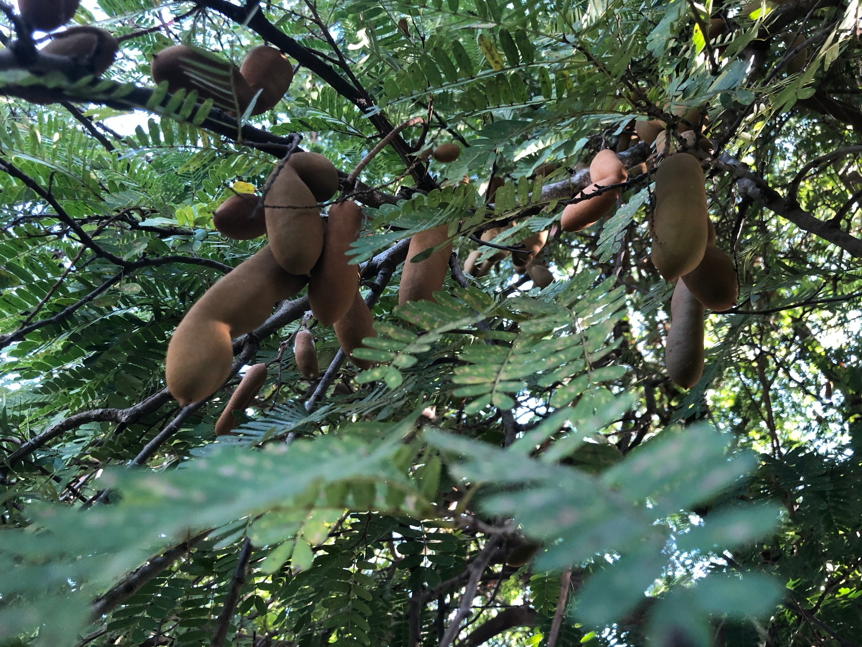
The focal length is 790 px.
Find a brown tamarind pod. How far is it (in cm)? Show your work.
Pixel: (223, 324)
Edges: (170, 390), (275, 260)
Apparent size = sqrt((275 - 170)^2 + (390 - 260)^2) = 167 px
Real size: about 8.0 cm
Depth = focal length * real size / apparent size = 790 * 8.0 / 167 = 37.8 cm
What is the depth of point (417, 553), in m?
0.539
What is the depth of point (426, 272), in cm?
45.9
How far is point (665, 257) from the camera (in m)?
0.420
